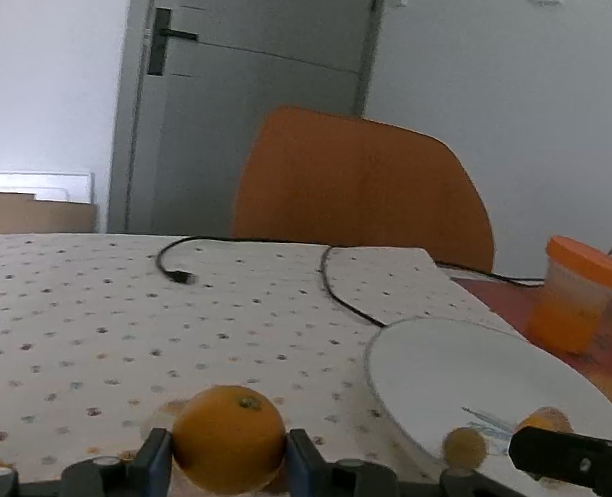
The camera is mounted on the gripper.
Depth reading at the tabletop at pixel (x=36, y=312)?
Answer: I'd estimate 33.1 centimeters.
Compared with the point at (x=572, y=381), is the point at (x=389, y=190) closer to the camera? (yes/no)
Answer: No
Tell me how far it is between the tabletop at pixel (x=36, y=312) and the white plate at pixel (x=449, y=358).
Answer: 31.6 centimeters or so.
At what distance from the camera does the white plate at pixel (x=449, y=358) appear?
Answer: 36.2 centimeters.
